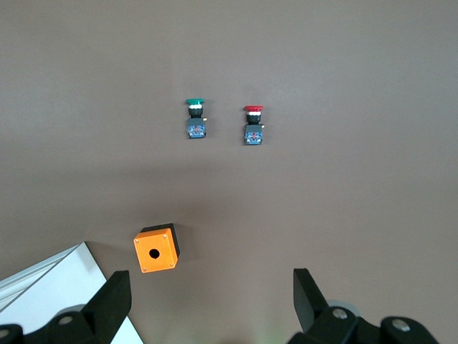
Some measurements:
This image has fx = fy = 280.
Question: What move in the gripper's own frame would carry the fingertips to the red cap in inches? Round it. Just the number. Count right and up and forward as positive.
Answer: +2, +6, +16

